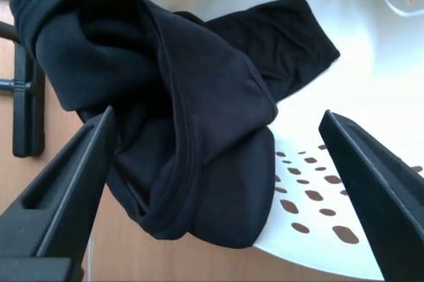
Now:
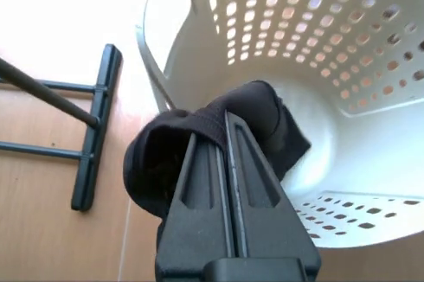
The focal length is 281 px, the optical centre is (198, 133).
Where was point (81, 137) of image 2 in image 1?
[13, 59]
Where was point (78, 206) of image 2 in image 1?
[22, 152]
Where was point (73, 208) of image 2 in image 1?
[16, 155]
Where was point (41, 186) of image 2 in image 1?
out of view
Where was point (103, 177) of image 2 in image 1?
[51, 113]
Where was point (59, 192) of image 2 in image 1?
out of view
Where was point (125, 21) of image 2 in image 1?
out of view
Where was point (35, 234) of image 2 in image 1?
out of view
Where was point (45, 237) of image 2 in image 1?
out of view
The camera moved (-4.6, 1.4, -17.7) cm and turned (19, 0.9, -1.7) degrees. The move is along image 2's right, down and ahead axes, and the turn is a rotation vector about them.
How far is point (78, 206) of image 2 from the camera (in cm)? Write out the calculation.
Match in image 1: (22, 152)
Lens distortion: small
Corrected for the turn = (22, 152) rotated by (-19, -0.9, 1.7) degrees = (-1, 246)
Disparity in x = -1 - 78 = -79 px
Pixels from centre = -1 - 198 = -199 px
Depth = (focal length * move right - pixels from centre * move ahead) / disparity = (281 * (-4.6) - (-199) * (-17.7)) / (-79) = (-1292.6 - 3522.3) / (-79) = -4814.9 / (-79) = 60.9 cm
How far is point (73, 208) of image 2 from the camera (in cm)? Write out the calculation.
Match in image 1: (16, 155)
Lens distortion: small
Corrected for the turn = (16, 155) rotated by (-19, -0.9, 1.7) degrees = (-8, 250)
Disparity in x = -8 - 73 = -81 px
Pixels from centre = -8 - 198 = -206 px
Depth = (focal length * move right - pixels from centre * move ahead) / disparity = (281 * (-4.6) - (-206) * (-17.7)) / (-81) = (-1292.6 - 3646.2) / (-81) = -4938.8 / (-81) = 61.0 cm
